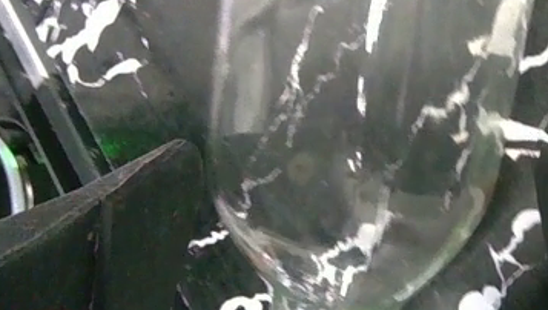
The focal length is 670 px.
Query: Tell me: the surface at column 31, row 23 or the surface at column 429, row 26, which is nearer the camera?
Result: The surface at column 429, row 26
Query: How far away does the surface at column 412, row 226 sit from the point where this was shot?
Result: 143 millimetres
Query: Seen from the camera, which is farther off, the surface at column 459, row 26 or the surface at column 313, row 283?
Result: The surface at column 313, row 283
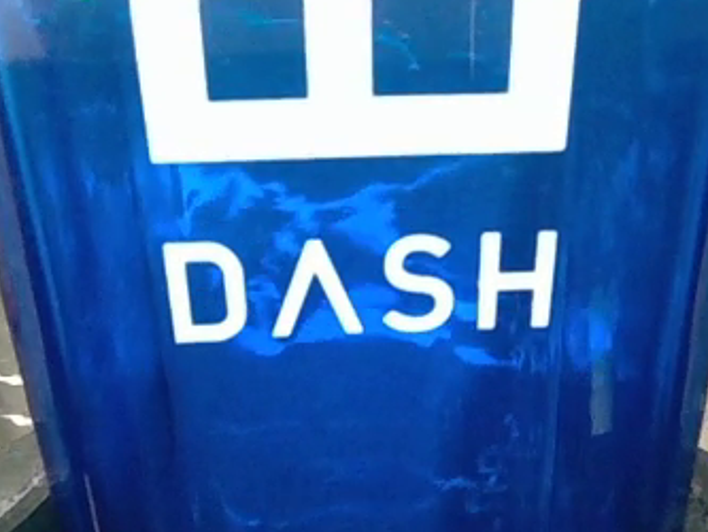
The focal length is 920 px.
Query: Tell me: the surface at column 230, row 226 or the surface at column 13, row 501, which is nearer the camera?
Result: The surface at column 230, row 226
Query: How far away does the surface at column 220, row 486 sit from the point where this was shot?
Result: 78 millimetres
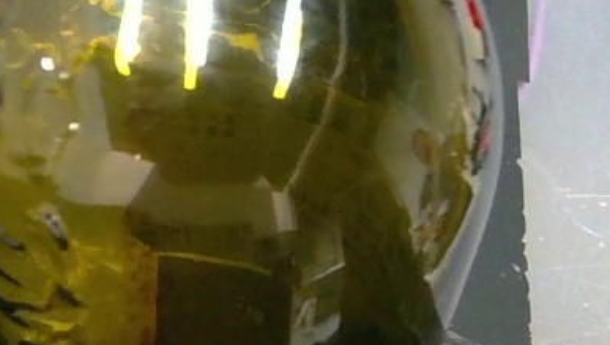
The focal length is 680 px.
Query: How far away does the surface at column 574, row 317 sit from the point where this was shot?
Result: 375 millimetres
